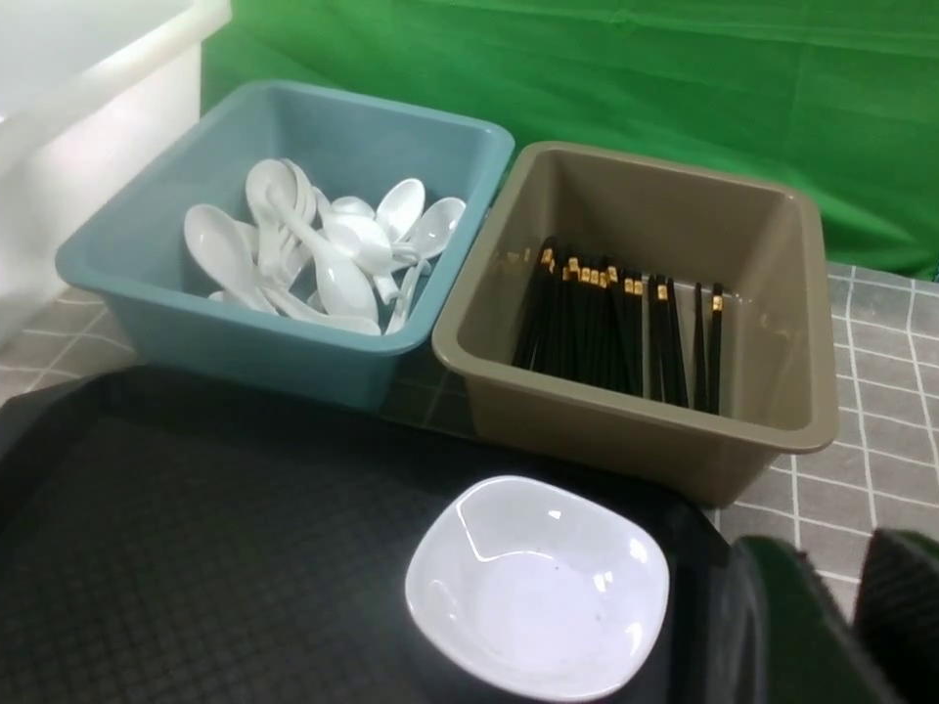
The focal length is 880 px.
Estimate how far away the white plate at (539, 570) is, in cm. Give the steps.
True size ≈ 12.9 cm
Edge pixels: (422, 540), (654, 642)
Size in pixels = √((654 - 422)² + (642 - 540)²) = 253 px
Distance from the camera = focal length × true size / size in pixels = 880 × 12.9 / 253 = 44.9 cm
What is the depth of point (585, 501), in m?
0.489
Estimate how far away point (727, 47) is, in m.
0.655
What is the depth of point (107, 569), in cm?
46.7
